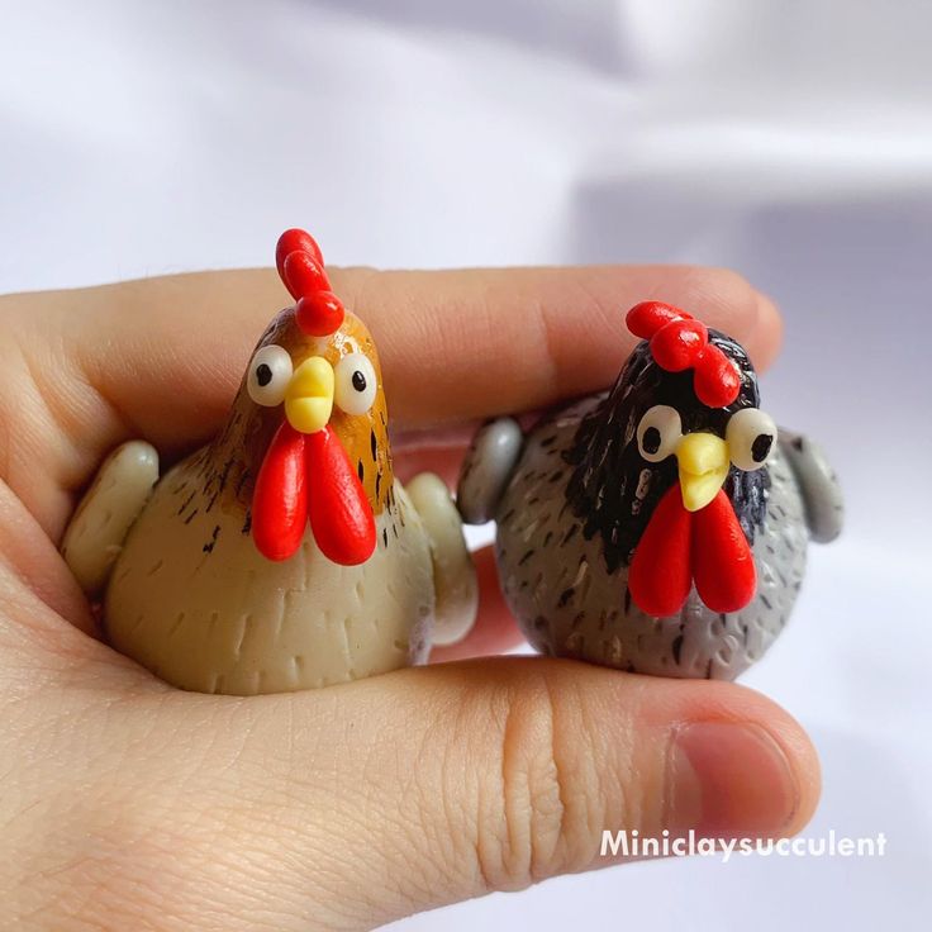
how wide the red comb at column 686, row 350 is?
0.7 cm
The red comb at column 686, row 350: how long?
1.7 cm
